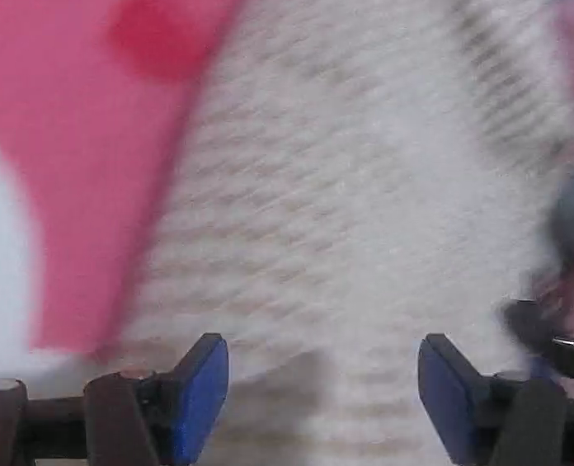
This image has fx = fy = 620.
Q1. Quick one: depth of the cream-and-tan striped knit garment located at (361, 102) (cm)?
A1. 23.1

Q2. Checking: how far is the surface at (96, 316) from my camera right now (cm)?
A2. 18.1

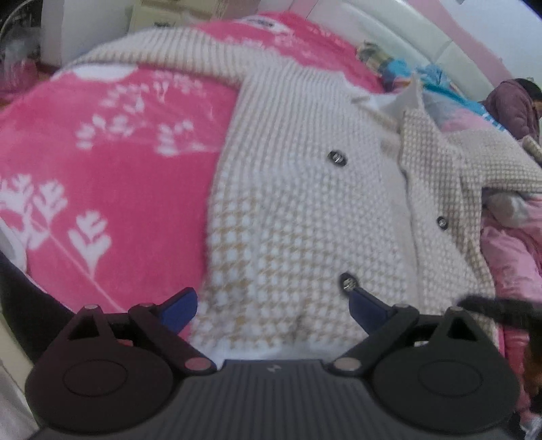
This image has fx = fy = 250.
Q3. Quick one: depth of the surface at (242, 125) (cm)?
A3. 28.3

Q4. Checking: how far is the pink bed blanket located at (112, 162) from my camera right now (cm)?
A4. 20.0

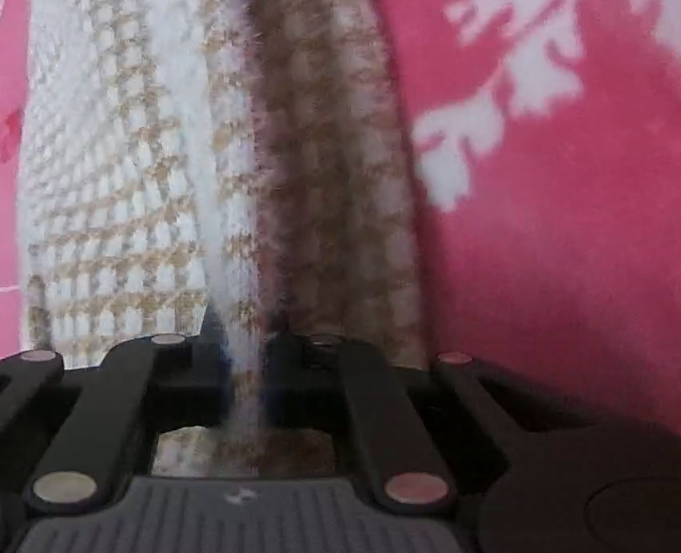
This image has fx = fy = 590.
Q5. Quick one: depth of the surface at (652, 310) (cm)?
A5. 11.0

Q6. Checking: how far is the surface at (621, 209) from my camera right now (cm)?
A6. 11.6

